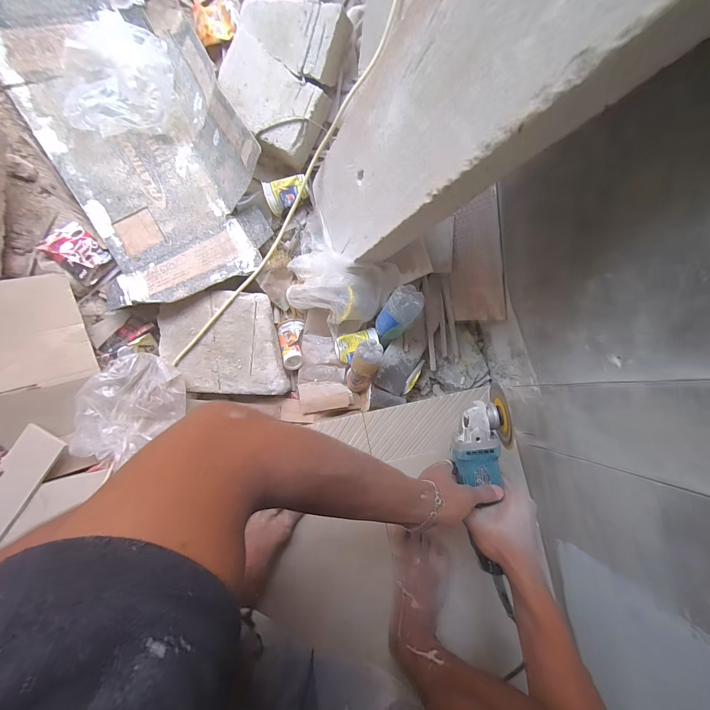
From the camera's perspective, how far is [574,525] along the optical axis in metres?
0.49

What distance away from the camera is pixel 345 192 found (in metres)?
0.51

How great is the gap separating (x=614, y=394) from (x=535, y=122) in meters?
0.33

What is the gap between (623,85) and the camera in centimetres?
23.6

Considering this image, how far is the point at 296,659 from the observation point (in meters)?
0.40

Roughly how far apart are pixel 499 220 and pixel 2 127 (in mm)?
929

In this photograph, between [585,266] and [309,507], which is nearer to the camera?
[309,507]

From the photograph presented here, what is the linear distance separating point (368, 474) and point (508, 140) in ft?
1.09

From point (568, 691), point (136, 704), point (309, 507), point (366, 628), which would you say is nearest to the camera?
point (136, 704)

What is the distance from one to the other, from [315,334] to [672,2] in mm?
555

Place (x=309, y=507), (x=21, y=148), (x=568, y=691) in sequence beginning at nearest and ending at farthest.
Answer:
(x=309, y=507) → (x=568, y=691) → (x=21, y=148)

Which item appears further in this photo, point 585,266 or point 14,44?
point 14,44

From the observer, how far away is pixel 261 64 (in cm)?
55.8

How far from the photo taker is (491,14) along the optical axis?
0.857 ft

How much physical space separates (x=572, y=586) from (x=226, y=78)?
1.10 meters

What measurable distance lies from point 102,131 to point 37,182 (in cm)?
16.0

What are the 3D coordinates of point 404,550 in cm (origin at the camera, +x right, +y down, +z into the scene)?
(9.1, 36.0, 55.6)

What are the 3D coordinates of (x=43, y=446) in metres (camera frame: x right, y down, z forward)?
(-0.584, 0.171, 0.565)

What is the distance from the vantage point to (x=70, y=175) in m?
0.59

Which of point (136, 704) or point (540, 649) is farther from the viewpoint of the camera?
point (540, 649)

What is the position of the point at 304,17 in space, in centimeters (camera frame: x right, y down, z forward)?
(-8.9, -59.2, 52.9)

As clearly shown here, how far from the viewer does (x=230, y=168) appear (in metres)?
0.59

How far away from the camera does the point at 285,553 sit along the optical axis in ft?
1.79
